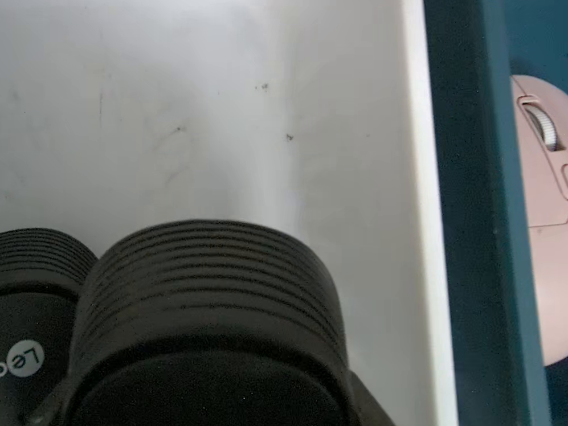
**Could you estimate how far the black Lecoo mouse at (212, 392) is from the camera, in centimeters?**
about 6.0 centimeters

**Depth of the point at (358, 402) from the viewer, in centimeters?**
about 9.2 centimeters

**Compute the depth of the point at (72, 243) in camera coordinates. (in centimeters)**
about 11.1 centimeters

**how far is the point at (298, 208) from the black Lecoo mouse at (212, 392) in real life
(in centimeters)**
about 9.3 centimeters

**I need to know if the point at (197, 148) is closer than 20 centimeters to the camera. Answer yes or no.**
yes

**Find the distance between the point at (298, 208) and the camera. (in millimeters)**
about 147 millimeters

